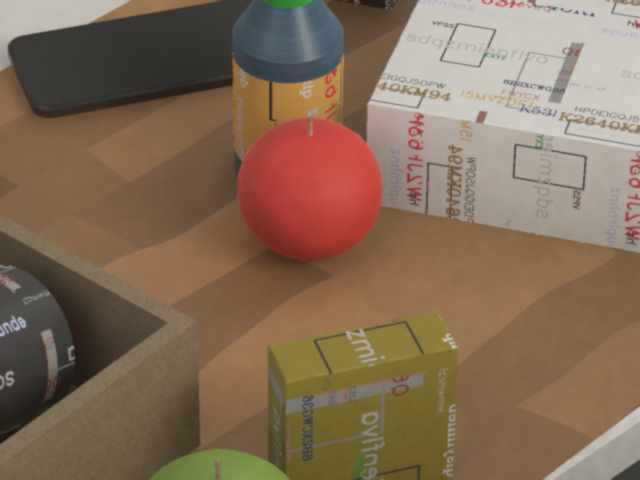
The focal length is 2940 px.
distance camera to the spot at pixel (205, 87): 1.61 m
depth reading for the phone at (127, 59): 1.62 m
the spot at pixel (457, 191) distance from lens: 1.51 m
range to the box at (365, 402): 1.31 m
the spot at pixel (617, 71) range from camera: 1.51 m
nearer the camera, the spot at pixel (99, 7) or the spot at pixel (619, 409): the spot at pixel (619, 409)
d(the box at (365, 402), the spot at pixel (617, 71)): 0.29 m
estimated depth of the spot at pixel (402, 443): 1.34 m
